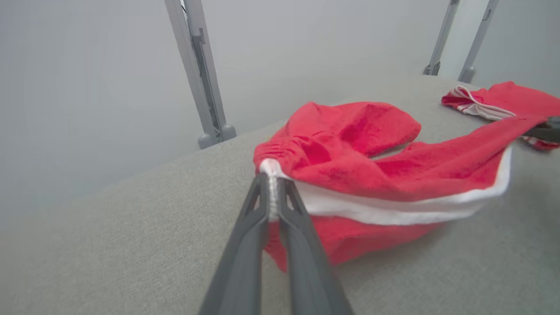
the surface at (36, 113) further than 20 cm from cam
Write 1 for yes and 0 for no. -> 1
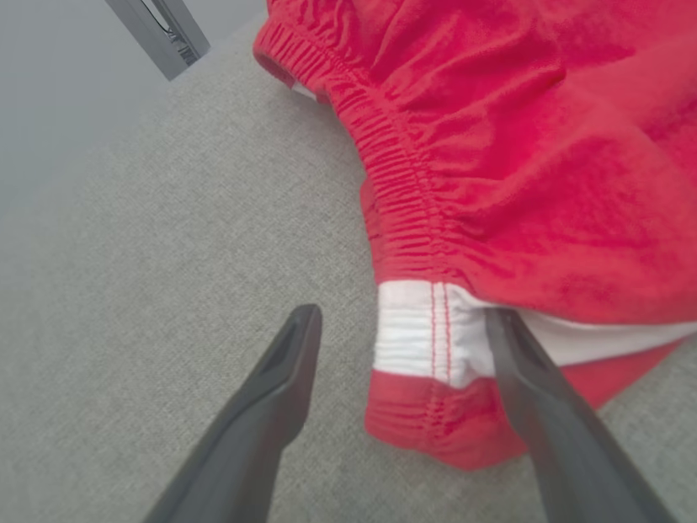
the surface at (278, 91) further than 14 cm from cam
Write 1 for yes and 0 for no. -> 1
